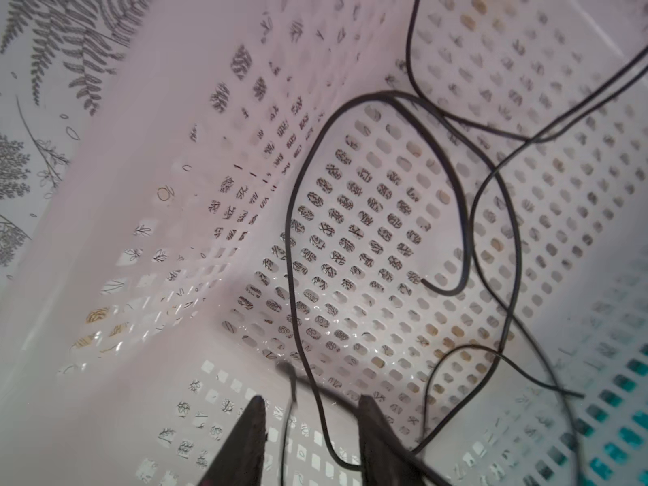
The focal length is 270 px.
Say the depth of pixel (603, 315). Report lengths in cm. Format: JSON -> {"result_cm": 17.2}
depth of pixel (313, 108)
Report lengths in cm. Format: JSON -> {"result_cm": 13.3}
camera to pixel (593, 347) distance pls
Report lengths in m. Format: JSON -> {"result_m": 0.167}
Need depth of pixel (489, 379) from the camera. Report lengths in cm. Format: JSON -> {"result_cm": 19.1}
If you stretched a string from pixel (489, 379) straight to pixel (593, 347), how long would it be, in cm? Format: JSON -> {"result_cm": 6.0}
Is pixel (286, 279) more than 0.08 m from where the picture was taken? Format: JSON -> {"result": true}
